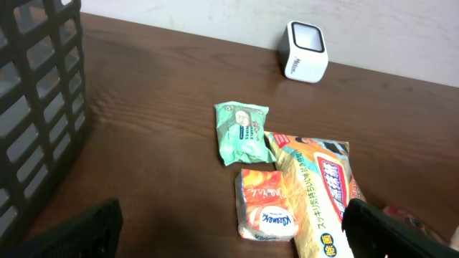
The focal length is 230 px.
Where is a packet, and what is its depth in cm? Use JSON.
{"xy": [313, 160], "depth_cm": 26.3}
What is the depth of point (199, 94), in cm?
38.8
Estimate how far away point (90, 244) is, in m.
0.076
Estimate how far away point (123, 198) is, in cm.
23.4
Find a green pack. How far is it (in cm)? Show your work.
Location: (241, 117)
Edges: (217, 136), (263, 130)
Apparent span = sqrt((263 - 217)**2 + (136 - 130)**2) = 46 px
Actual span ~ 6.2 cm
Depth = focal length * actual span / apparent span = 230 * 6.2 / 46 = 31.0 cm
